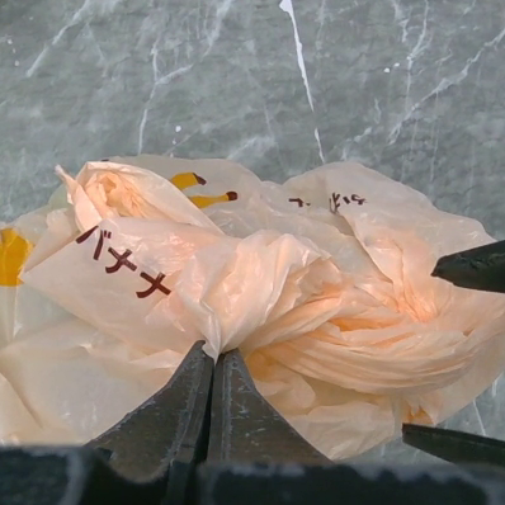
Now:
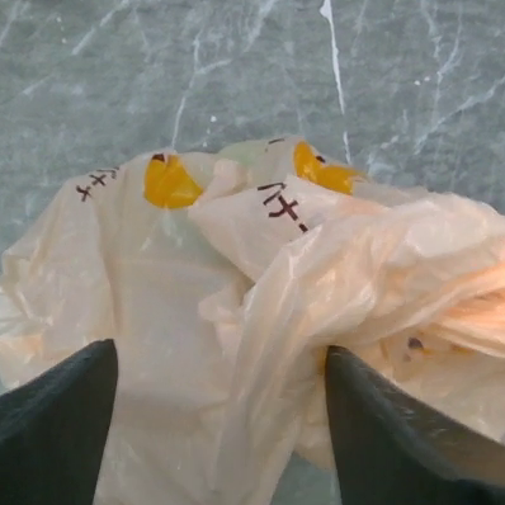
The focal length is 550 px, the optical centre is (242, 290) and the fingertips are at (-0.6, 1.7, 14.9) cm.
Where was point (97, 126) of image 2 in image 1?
[58, 148]
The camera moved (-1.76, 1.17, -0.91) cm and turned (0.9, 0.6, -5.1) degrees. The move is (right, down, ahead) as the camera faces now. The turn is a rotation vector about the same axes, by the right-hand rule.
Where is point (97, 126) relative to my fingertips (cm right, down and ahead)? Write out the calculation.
Same point in image 1: (58, 148)
Lens distortion: small
Without the rotation = (58, 148) rotated by (-0.9, -0.6, 5.1) degrees = (65, 141)
Shift in x = 65 - 97 = -32 px
Pixels from centre = 65 - 242 = -177 px
Depth = (focal length * move right - pixels from centre * move ahead) / shift = (550 * (-1.76) - (-177) * (-0.91)) / (-32) = (-968 - 161.07) / (-32) = -1129.07 / (-32) = 35.3 cm
Right of the camera = (x - centre x) * depth / focal length = (97 - 242) * 35.3 / 550 = -9.3 cm
Down from the camera = (y - centre y) * depth / focal length = (126 - 290) * 35.3 / 550 = -10.5 cm
From the fingertips = (right, down, depth) - fingertips = (-9.3, -10.5, 35.3) - (-0.6, 1.7, 14.9) = (-8.7, -12.2, 20.4) cm
Between the fingers? no
